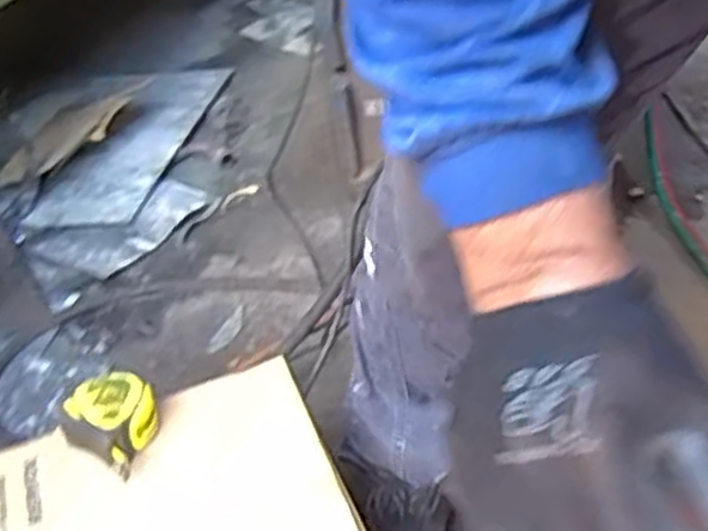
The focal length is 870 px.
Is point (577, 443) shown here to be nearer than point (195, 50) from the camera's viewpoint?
Yes

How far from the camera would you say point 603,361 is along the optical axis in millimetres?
311

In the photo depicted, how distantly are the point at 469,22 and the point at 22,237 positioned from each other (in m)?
1.22

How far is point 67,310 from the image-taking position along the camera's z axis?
4.113 feet

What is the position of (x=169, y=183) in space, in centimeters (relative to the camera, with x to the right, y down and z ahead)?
(-31.3, -13.9, 148.2)

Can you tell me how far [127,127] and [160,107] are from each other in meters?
0.09

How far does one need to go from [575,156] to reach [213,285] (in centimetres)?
97.0

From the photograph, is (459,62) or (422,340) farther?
(422,340)

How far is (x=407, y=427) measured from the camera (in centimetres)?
74.9

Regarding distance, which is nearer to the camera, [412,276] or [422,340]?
[412,276]

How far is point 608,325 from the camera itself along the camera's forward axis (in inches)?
12.74

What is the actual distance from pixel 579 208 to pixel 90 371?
939mm

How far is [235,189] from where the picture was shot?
145.7 cm

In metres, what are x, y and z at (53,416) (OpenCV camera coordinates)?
(-0.375, 0.189, 1.097)

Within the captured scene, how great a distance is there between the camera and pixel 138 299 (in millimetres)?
1256

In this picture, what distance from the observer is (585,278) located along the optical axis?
33.9 centimetres

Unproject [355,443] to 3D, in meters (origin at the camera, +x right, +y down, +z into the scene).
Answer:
(0.002, 0.167, 0.819)

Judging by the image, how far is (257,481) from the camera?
25.81 inches

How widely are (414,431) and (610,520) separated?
1.508 ft

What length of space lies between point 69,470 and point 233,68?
4.118ft

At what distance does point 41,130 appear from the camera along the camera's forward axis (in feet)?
5.40

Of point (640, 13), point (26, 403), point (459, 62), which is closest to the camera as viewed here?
point (459, 62)

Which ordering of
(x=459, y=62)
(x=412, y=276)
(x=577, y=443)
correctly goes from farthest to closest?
(x=412, y=276), (x=459, y=62), (x=577, y=443)
